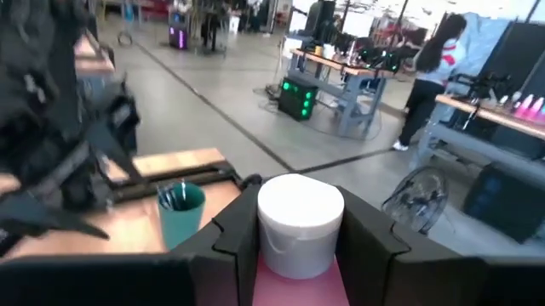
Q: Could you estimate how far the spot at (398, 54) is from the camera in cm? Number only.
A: 339
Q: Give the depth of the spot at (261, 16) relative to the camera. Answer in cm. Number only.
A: 607
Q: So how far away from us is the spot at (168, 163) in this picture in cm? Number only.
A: 80
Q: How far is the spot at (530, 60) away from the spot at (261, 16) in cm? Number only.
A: 472
